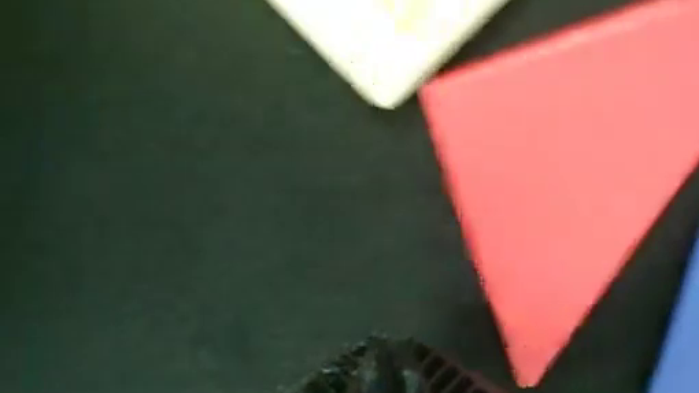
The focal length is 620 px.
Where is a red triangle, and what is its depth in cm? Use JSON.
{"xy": [603, 159], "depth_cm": 11.6}
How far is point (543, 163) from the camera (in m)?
0.12
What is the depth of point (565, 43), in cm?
10.7
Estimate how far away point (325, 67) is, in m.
0.11
